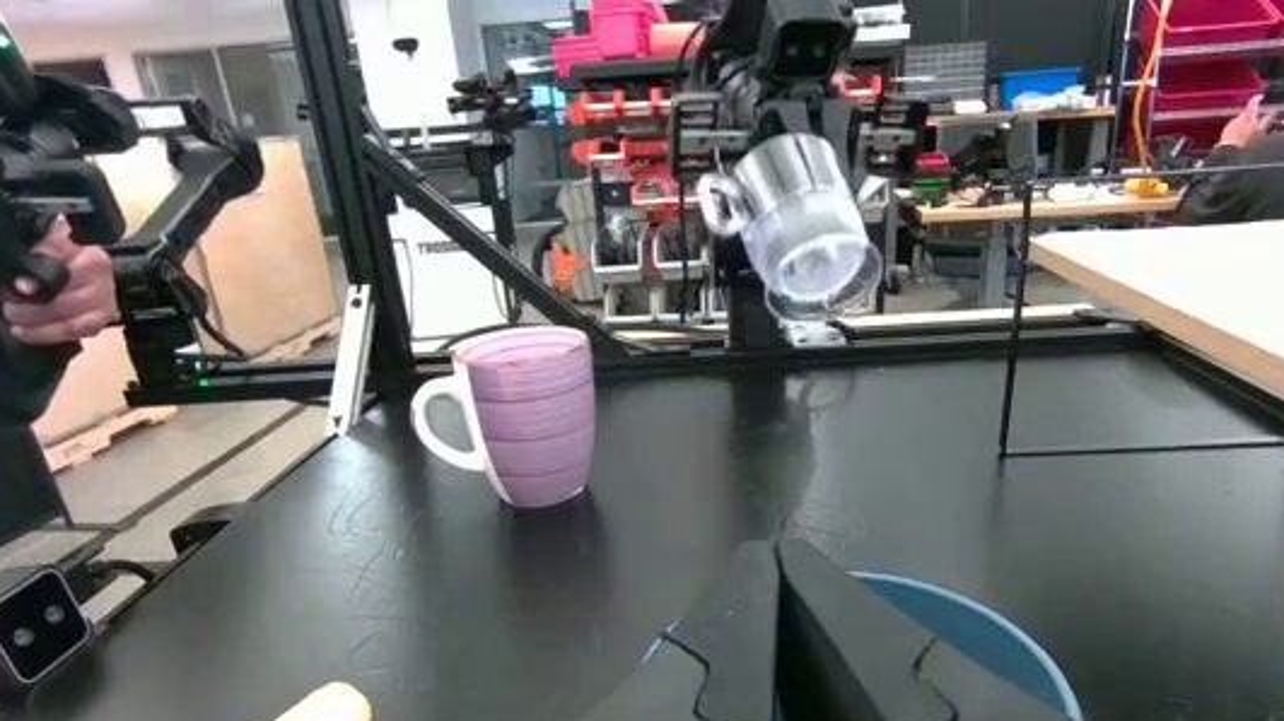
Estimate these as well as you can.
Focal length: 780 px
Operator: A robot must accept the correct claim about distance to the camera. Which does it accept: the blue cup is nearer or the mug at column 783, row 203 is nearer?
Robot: The blue cup is nearer.
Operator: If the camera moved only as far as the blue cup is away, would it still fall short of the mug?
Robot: Yes.
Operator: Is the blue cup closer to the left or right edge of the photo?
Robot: Right.
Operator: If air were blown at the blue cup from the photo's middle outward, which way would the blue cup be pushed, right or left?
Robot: Right.
